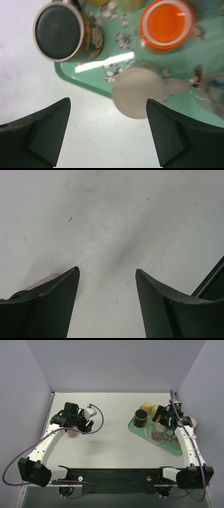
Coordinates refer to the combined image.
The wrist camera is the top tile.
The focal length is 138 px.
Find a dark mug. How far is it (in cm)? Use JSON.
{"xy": [60, 31], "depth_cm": 23.8}
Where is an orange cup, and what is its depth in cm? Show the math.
Location: (167, 22)
Edge pixels: (139, 25), (193, 25)
Size in pixels = 193 - 139 = 54 px
Physical size: about 8.4 cm
Distance from the camera = focal length * physical size / size in pixels = 138 * 8.4 / 54 = 21.5 cm
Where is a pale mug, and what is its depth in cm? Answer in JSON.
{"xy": [135, 92], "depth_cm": 19.3}
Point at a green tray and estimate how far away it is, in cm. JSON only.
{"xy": [88, 75], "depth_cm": 35.5}
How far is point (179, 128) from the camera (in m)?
0.080
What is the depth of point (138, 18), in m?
0.305
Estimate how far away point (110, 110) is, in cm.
35.8
